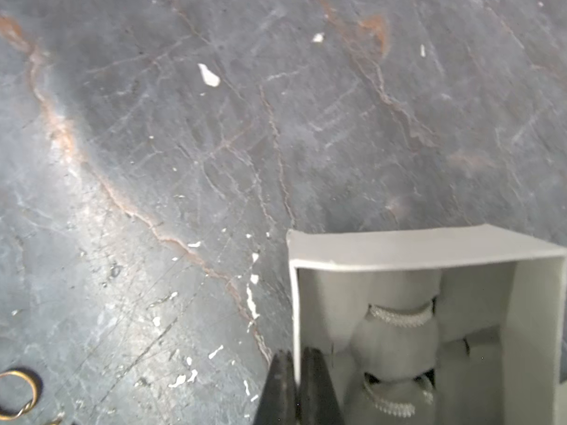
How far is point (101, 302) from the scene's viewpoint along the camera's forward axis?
14.1cm

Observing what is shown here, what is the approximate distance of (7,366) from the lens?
0.140 meters

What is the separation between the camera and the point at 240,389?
0.148 metres

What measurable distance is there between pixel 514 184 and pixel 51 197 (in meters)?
0.218

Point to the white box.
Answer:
[415,248]

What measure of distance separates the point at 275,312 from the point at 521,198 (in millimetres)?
136

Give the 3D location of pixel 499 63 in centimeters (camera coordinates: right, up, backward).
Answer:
(11.1, 7.2, -15.1)

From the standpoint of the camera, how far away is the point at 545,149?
0.509 feet

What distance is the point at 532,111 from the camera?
0.504 feet

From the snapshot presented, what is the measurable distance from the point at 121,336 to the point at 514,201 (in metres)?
0.197

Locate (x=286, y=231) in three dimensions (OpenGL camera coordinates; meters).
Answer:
(0.002, -0.008, -0.146)

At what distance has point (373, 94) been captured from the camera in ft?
0.481

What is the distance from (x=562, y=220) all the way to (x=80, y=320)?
0.236 m

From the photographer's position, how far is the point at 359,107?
0.481 ft

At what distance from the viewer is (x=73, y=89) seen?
0.447 ft
